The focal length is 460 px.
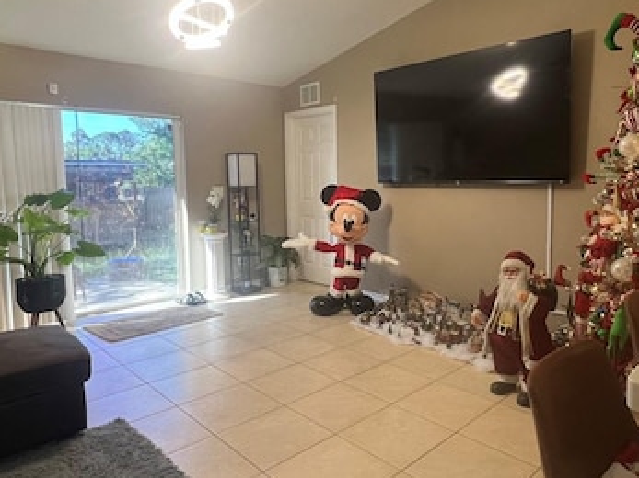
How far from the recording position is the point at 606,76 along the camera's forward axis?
2.74m

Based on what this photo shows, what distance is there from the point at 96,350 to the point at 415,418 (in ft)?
7.96

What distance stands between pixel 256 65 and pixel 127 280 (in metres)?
2.48

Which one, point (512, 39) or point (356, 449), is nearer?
point (356, 449)

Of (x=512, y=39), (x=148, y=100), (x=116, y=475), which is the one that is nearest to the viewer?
(x=116, y=475)

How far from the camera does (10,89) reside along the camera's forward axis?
380 centimetres

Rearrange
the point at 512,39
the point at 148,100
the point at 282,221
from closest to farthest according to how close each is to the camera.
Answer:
the point at 512,39 < the point at 148,100 < the point at 282,221

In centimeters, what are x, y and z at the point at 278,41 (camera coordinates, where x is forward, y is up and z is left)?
(417, 181, 34)

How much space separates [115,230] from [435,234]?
3.00 meters

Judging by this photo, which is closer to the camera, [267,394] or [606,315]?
[606,315]

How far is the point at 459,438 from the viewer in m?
2.15

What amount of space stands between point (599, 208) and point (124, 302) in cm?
419

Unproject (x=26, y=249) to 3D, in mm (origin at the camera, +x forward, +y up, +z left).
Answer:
(3860, -61, 2231)

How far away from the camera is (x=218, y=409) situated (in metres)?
2.58

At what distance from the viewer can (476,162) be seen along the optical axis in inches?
135

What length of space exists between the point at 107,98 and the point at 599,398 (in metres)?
4.39

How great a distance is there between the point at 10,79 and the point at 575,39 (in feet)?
13.7

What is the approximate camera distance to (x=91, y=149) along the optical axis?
4362 millimetres

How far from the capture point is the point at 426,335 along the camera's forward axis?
3350mm

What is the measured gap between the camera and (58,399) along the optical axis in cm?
228

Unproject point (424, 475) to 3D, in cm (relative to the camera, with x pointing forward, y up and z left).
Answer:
(192, -97, -45)

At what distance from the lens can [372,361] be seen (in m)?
3.09

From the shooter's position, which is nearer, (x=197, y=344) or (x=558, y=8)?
(x=558, y=8)
